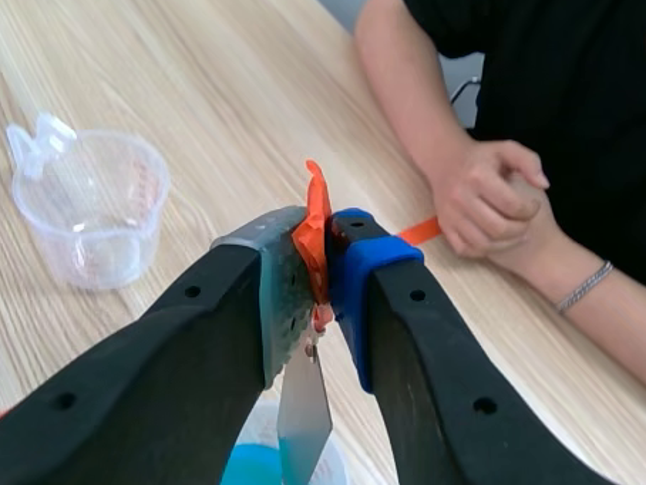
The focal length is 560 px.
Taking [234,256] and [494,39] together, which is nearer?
[234,256]

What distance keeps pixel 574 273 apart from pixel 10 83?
54.2 cm

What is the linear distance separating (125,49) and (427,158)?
334mm

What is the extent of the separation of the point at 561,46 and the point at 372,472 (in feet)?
1.424

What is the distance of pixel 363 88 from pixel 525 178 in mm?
245

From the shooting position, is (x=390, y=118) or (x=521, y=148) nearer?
(x=521, y=148)

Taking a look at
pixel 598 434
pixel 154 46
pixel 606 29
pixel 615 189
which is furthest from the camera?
pixel 154 46

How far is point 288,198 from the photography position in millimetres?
522

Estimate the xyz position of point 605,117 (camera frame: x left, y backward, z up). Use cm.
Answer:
(-27.9, -52.1, 12.4)

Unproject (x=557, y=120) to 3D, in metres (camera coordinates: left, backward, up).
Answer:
(-0.246, -0.562, 0.129)

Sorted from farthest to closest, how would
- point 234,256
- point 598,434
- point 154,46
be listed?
point 154,46 → point 598,434 → point 234,256

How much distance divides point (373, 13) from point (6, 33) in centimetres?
38.4

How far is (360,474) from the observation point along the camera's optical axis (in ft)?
1.278

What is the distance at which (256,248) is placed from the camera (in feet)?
0.344

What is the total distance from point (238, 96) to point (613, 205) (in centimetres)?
41.0

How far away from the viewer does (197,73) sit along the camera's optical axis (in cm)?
59.5

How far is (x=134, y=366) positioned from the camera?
0.236 feet

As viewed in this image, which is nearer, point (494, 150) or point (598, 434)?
point (598, 434)

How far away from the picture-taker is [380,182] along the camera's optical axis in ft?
1.846

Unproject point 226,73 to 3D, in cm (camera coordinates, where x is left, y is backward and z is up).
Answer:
(10.3, -60.5, 18.3)

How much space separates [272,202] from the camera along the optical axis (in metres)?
0.514

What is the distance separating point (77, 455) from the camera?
0.061 metres

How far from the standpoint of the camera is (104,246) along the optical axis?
14.52 inches
